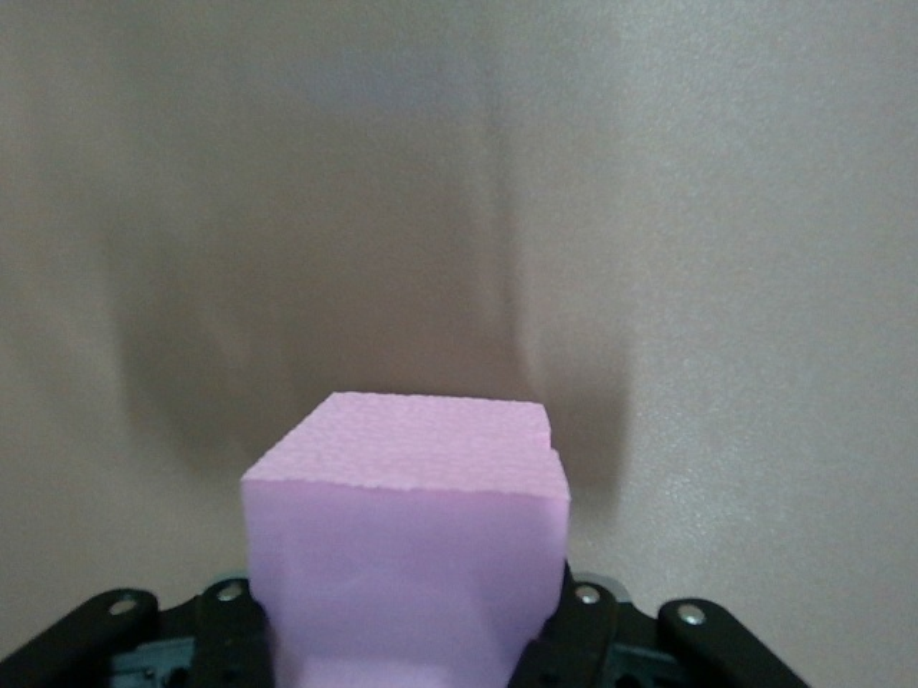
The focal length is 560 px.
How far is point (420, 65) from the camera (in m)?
0.144
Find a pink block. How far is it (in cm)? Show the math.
Position in the image: (406, 516)
Edges: (248, 540), (565, 540)
Size in the image = 565 - 248 = 317 px
True size: about 5.7 cm
Distance from the camera = focal length * true size / size in the image = 560 * 5.7 / 317 = 10.1 cm
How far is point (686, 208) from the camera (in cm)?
14.0
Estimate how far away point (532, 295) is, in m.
0.149
